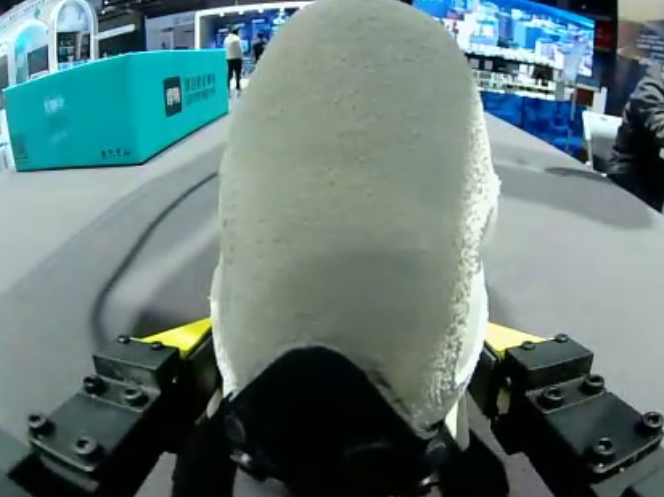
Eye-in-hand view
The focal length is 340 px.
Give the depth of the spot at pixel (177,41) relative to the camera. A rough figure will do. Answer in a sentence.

From the viewpoint of this photo, the spot at pixel (177,41) is 439cm away.

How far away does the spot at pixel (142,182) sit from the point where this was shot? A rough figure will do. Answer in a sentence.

Measured from the camera, the spot at pixel (142,182) is 32cm away.

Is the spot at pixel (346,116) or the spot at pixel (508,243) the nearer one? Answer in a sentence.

Of the two, the spot at pixel (346,116) and the spot at pixel (508,243), the one nearest the camera is the spot at pixel (346,116).

